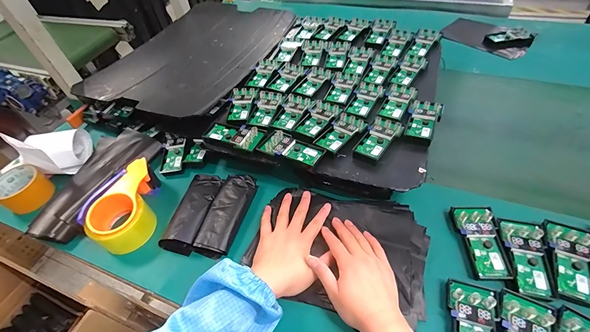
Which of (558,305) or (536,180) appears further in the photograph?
(536,180)

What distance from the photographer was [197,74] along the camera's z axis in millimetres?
737

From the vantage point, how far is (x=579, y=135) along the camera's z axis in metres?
0.615

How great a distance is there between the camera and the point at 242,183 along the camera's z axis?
55.9 centimetres

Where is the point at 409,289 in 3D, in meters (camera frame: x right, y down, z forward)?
(0.164, 0.177, 0.422)

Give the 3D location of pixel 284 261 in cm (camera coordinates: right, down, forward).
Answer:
(-1.5, 13.9, 43.2)

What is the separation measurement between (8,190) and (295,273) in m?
0.633

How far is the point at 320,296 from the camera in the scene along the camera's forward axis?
0.430 metres

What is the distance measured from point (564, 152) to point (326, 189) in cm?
49.4

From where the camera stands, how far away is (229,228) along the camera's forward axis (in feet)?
1.660

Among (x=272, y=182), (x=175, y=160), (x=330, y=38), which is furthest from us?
(x=330, y=38)

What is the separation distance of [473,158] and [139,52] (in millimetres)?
923

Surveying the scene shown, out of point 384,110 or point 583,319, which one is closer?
point 583,319

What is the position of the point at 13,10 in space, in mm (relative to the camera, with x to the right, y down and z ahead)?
(-571, -314, 599)

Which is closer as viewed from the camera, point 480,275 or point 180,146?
point 480,275

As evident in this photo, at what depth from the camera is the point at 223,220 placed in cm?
51.7

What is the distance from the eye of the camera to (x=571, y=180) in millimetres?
568

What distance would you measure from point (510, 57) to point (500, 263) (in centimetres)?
66.2

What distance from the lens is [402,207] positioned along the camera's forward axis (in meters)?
0.493

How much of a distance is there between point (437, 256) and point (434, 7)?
96.7 cm

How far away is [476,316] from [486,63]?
2.281ft

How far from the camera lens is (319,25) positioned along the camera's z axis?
2.814 ft

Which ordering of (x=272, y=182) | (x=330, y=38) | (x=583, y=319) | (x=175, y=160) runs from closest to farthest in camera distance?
(x=583, y=319) < (x=272, y=182) < (x=175, y=160) < (x=330, y=38)
